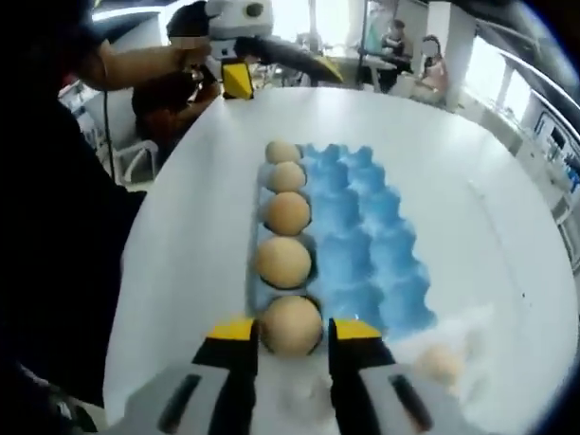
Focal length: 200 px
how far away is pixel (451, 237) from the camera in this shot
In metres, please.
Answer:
Close to 0.19 m.
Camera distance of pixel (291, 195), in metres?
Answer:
Depth: 0.17 m.
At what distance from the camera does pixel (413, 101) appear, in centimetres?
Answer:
It's roughly 53 cm from the lens.
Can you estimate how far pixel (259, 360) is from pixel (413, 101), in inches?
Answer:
I get 32 in.
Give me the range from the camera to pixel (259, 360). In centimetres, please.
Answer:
It's roughly 11 cm from the lens.
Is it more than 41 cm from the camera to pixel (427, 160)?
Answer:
No
